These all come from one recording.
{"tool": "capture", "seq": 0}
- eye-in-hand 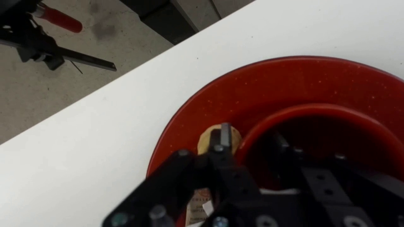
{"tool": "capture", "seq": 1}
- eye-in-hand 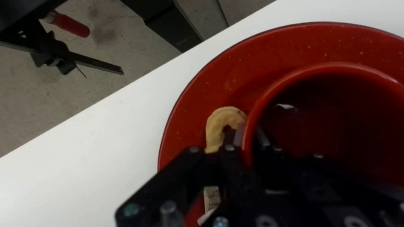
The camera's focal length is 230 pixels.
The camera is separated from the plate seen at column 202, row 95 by nineteen centimetres.
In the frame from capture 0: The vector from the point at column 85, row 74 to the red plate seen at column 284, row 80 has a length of one hundred thirty-nine centimetres.
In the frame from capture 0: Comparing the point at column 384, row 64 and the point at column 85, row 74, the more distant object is the point at column 85, row 74.
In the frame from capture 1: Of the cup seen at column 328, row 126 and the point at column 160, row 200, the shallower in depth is the point at column 160, row 200.
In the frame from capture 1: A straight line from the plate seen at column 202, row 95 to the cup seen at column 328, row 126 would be eleven centimetres long.
